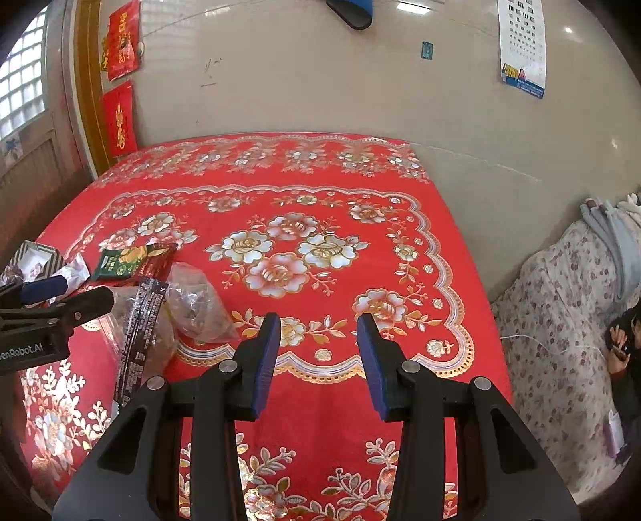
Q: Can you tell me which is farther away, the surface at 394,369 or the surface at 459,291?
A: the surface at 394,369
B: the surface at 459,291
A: B
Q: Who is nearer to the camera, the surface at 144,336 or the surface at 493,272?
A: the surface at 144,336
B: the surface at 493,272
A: A
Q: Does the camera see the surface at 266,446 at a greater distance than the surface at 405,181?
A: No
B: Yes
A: A
